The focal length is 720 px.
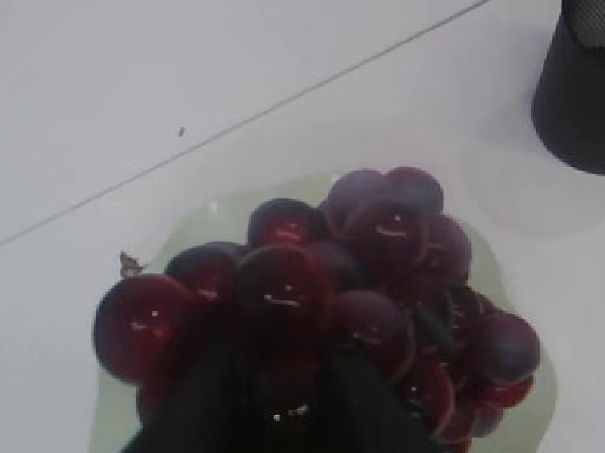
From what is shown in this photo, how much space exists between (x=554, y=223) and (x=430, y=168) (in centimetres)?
7.5

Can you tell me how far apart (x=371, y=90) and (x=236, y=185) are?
0.103 meters

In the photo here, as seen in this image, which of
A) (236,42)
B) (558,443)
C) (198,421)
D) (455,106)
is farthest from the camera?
(236,42)

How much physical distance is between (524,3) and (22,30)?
1.127 feet

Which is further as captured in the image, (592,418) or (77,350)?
(77,350)

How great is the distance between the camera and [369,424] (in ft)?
0.305

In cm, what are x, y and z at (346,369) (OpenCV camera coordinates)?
(0.6, 2.1, 10.9)

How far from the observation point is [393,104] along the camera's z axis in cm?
45.2

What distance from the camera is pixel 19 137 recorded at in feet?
1.582

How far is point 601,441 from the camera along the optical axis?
0.373 meters

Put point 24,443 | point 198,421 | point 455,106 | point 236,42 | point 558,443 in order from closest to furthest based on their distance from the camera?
point 198,421, point 558,443, point 24,443, point 455,106, point 236,42

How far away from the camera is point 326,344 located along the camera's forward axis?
0.133 m

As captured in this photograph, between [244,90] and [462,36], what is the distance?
0.142m

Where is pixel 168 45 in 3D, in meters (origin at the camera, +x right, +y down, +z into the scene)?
(-0.091, -0.124, 0.491)

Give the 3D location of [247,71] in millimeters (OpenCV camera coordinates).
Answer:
(-37, -102, 476)

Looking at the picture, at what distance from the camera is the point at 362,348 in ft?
0.440

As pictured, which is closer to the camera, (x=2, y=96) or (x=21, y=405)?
(x=21, y=405)

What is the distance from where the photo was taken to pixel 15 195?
0.467 metres

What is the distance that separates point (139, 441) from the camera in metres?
0.088

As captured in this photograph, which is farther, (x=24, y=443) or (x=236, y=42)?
(x=236, y=42)

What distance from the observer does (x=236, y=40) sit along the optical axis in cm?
48.5

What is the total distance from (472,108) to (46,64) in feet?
0.954

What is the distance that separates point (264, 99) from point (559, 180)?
184 mm
